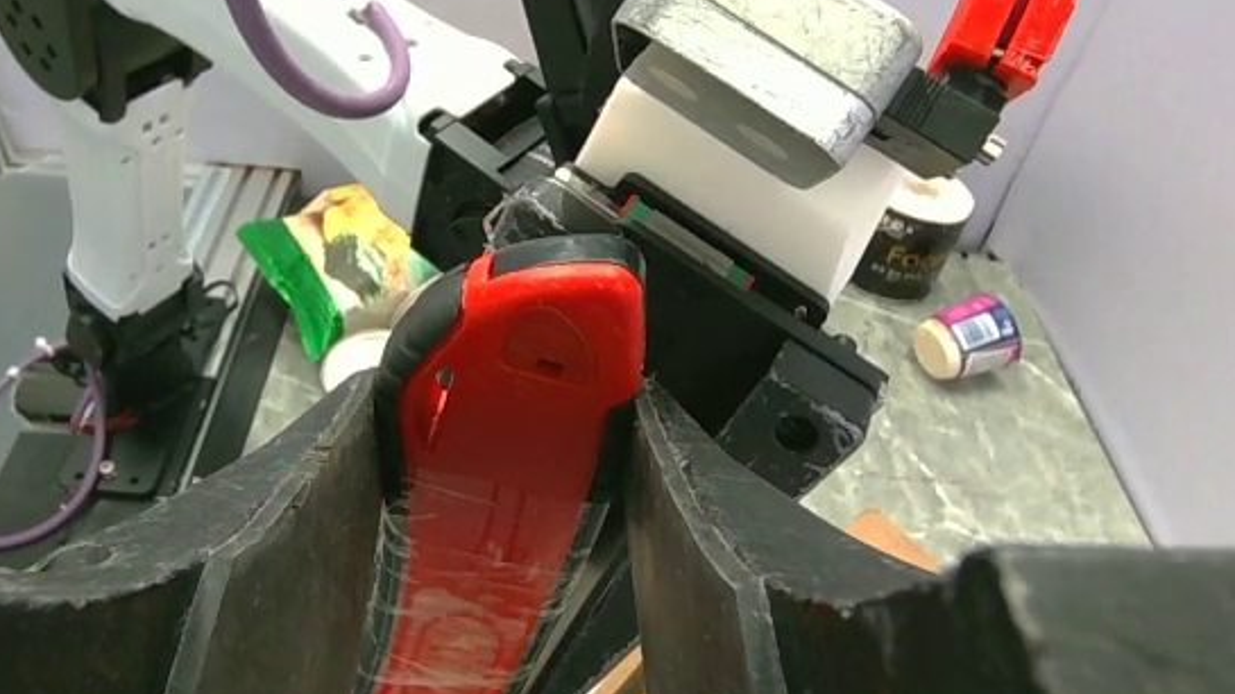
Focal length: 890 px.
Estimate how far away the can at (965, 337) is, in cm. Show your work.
Real span ≈ 6.2 cm
Edges: (955, 305), (978, 374)
Span in pixels = √((978 − 955)² + (374 − 305)²) = 73 px
Distance from the camera = focal length × real span ÷ span in pixels = 890 × 6.2 ÷ 73 = 75.6 cm
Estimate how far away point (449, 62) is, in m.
0.320
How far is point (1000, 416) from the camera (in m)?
0.765
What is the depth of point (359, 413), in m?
0.128
